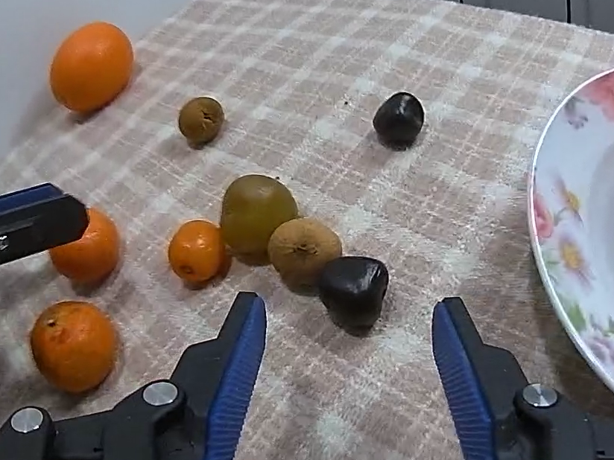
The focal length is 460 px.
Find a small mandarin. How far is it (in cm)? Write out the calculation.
Position in the image: (197, 248)
Endpoints: (185, 222), (209, 284)
Apparent size = √((209 − 185)² + (284 − 222)²) = 66 px
Real size ≈ 2.7 cm
Depth = focal length × real size / apparent size = 460 × 2.7 / 66 = 18.8 cm
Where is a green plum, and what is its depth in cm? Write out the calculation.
Position in the image: (258, 213)
Endpoints: (229, 253), (277, 179)
Apparent size = √((277 − 229)² + (253 − 179)²) = 88 px
Real size ≈ 3.6 cm
Depth = focal length × real size / apparent size = 460 × 3.6 / 88 = 18.8 cm
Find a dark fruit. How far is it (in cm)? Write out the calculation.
Position in the image: (355, 291)
Endpoints: (340, 326), (361, 256)
Apparent size = √((361 − 340)² + (326 − 256)²) = 73 px
Real size ≈ 2.6 cm
Depth = focal length × real size / apparent size = 460 × 2.6 / 73 = 16.4 cm
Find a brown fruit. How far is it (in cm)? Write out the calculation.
Position in the image: (304, 253)
Endpoints: (282, 280), (321, 223)
Apparent size = √((321 − 282)² + (280 − 223)²) = 69 px
Real size ≈ 2.7 cm
Depth = focal length × real size / apparent size = 460 × 2.7 / 69 = 18.0 cm
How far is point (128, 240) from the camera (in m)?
0.214
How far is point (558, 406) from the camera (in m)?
0.070
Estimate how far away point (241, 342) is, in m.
0.098
